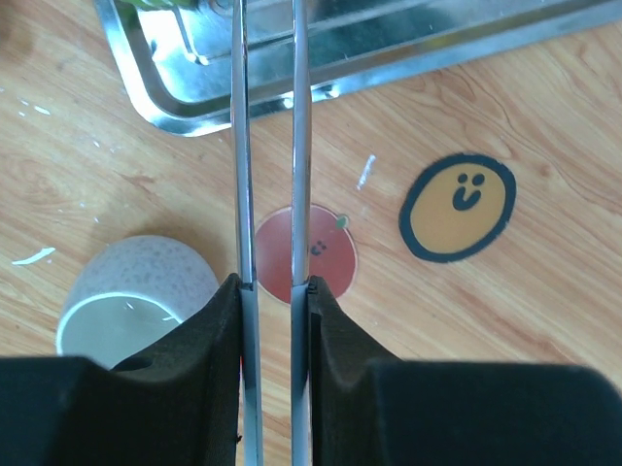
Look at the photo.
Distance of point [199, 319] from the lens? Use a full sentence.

In this image, the depth of point [199, 319] is roughly 0.100 metres.

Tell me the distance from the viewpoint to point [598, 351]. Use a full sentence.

The picture puts point [598, 351] at a depth of 0.383 metres.

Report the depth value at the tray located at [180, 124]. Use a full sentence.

The distance from the camera to the tray located at [180, 124] comes out to 0.269 metres.

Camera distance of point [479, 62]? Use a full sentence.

The camera is separated from point [479, 62] by 0.283 metres.

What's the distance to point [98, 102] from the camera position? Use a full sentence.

The distance from the camera to point [98, 102] comes out to 0.265 metres.

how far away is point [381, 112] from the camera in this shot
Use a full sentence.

The estimated depth of point [381, 112] from the camera is 0.287 metres.

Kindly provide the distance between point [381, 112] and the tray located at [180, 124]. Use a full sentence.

The direct distance between point [381, 112] and the tray located at [180, 124] works out to 0.135 metres.

